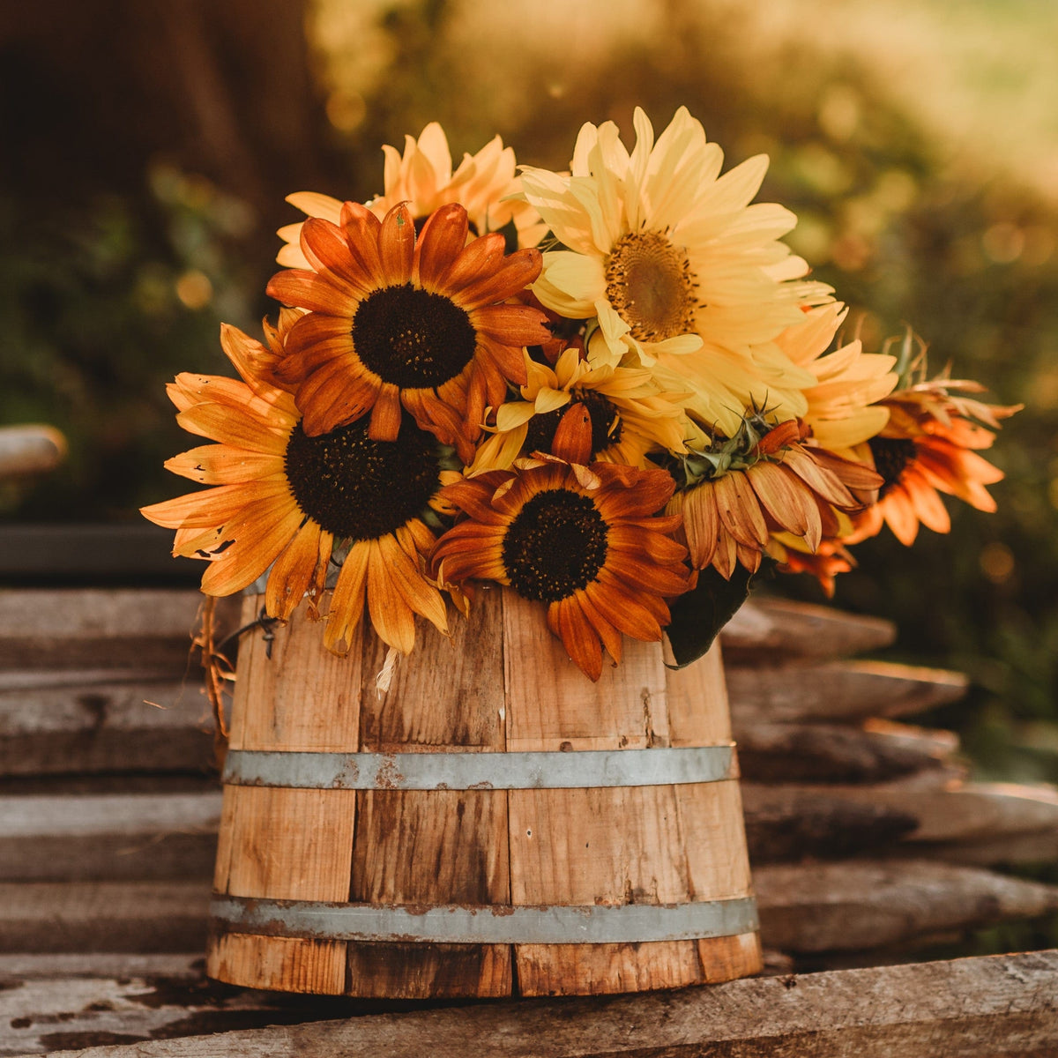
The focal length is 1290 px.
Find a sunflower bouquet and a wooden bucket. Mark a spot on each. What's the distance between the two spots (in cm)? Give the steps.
Sunflower bouquet: at (555, 406), depth ≈ 57.5 cm
Wooden bucket: at (478, 818), depth ≈ 59.4 cm
Gap across the image ≈ 19.1 cm
Depth gap = 59.4 - 57.5 = 1.9 cm
Straight-line distance = √(gap across the image² + depth gap²) = √(19.1² + 1.9²) = 19.2 cm
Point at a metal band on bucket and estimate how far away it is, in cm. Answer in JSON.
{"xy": [488, 921], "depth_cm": 58.6}
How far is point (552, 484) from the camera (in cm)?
59.5
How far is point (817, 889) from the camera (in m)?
0.877
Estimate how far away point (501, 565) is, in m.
0.600
